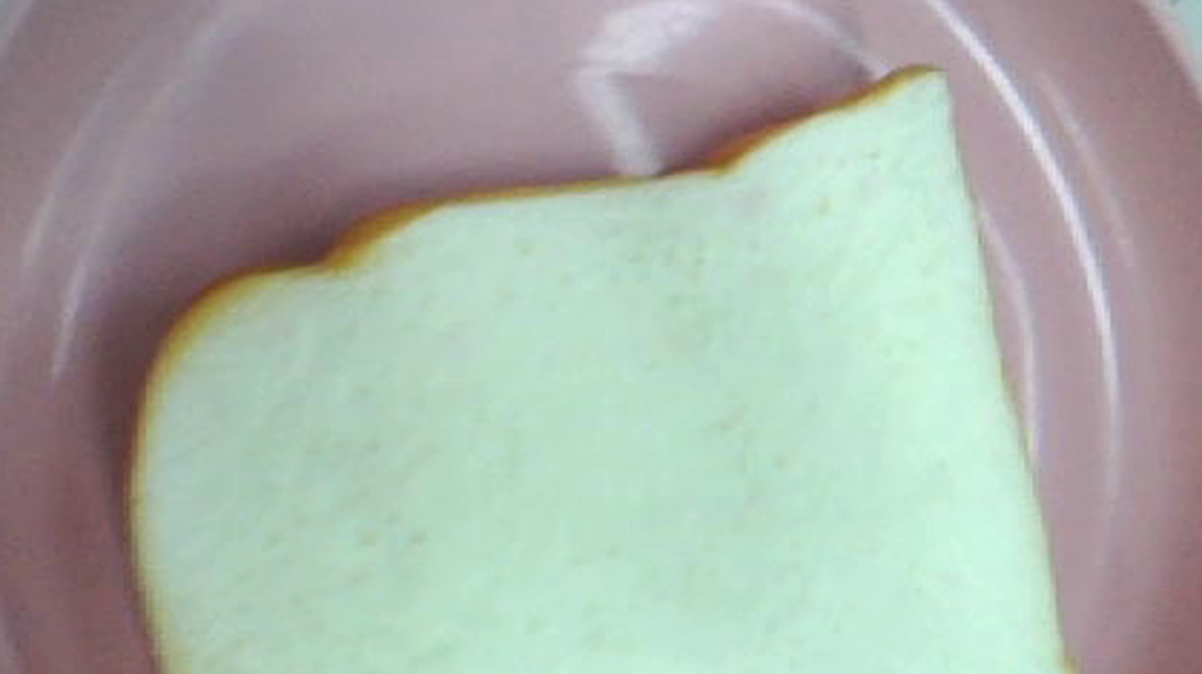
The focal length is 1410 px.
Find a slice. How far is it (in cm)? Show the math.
Location: (589, 532)
Endpoints: (157, 647), (1014, 410)
Apparent size = sqrt((1014 - 157)^2 + (647 - 410)^2) = 889 px
Actual size: about 12.9 cm
Distance = focal length * actual size / apparent size = 1410 * 12.9 / 889 = 20.5 cm
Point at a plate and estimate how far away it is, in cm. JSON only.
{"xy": [276, 38], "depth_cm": 19.8}
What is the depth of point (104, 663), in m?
0.189
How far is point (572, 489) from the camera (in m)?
0.196
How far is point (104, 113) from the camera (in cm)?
18.7
